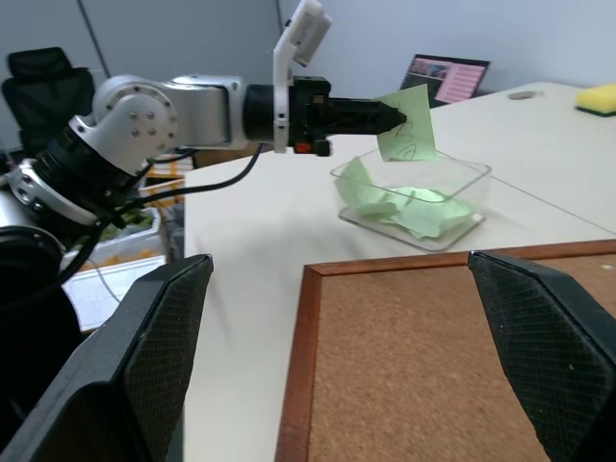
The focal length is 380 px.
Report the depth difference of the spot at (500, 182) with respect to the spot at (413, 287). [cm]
15.1

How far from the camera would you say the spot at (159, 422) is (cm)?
6.6

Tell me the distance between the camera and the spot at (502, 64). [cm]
87.5

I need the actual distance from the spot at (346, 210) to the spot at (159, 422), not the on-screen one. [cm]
39.7

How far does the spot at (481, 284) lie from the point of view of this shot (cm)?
9.8

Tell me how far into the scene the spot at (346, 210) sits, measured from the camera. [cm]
45.1

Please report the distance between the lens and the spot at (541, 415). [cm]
7.2

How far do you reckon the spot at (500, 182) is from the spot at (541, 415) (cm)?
44.1

